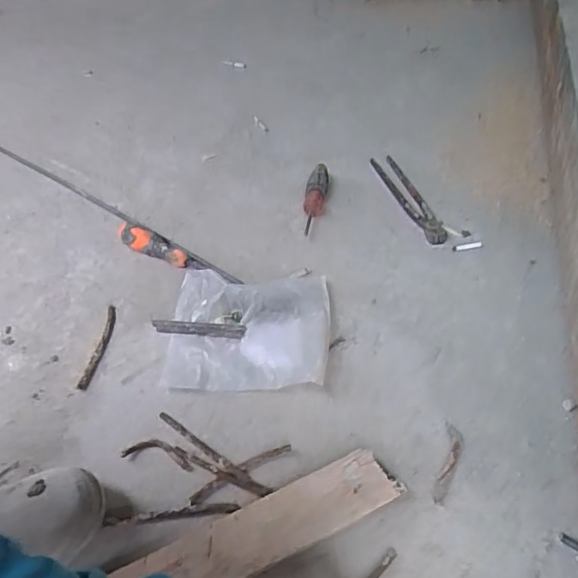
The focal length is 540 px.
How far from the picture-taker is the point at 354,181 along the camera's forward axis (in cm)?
87.6

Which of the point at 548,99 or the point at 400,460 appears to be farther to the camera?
the point at 548,99

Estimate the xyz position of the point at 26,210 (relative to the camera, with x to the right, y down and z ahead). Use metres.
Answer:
(-0.415, -0.124, 0.849)

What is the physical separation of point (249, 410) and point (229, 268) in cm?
23.8

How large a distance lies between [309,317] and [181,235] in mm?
253

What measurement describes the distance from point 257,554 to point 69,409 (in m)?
0.27

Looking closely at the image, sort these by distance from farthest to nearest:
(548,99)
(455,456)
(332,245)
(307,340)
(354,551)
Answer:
1. (548,99)
2. (332,245)
3. (307,340)
4. (455,456)
5. (354,551)

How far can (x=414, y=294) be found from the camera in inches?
27.97

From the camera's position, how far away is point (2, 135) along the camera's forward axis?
3.242ft

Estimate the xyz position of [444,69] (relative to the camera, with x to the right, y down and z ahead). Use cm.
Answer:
(32.8, -46.3, 113.2)

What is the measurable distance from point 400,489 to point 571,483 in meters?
0.18

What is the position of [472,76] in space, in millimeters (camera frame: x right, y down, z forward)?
(373, -432, 1094)

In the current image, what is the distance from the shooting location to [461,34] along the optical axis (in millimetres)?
1195

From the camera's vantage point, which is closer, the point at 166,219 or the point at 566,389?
the point at 566,389

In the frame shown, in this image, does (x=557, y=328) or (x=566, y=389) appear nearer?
(x=566, y=389)

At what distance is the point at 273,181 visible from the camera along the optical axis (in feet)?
2.93

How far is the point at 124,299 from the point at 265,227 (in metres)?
0.23

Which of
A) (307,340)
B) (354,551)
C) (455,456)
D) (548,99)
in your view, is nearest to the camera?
(354,551)

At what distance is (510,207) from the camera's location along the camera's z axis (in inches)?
32.50

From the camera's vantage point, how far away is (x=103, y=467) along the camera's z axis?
1.827 feet

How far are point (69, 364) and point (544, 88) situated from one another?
891 millimetres

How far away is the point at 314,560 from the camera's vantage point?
19.60 inches

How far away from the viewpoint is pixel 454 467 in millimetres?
549
